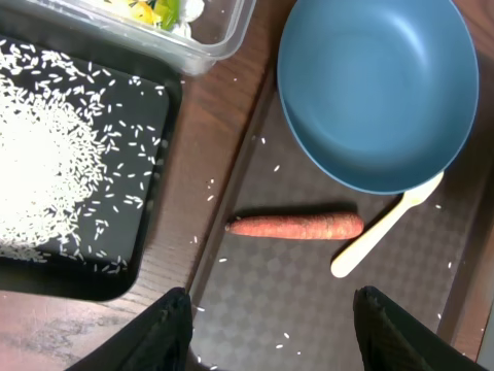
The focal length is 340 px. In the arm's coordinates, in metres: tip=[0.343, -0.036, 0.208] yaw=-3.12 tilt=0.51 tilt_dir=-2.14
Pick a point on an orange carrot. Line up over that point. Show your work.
Orange carrot: at (337, 226)
Where the gripper would land: (197, 213)
Error right in the picture ≈ 0.126 m
Error up in the picture ≈ -0.012 m
Picture right, in the arm's axes = (cos(yaw), sin(yaw)) = (cos(-3.12), sin(-3.12)) = (-1.000, -0.022)
Picture up, in the arm's axes = (-sin(yaw), cos(yaw)) = (0.022, -1.000)
Move = error right * picture right + error up * picture up = 0.126 * (-1.000, -0.022) + (-0.012) * (0.022, -1.000) = (-0.126, 0.009) m
New position = tip + move = (0.343, -0.036) + (-0.126, 0.009) = (0.217, -0.027) m
Distance to move = sqrt((-0.126)^2 + 0.009^2) = 0.126 m
Lined up already (within 0.02 m)? 0.126 >= 0.02, so no
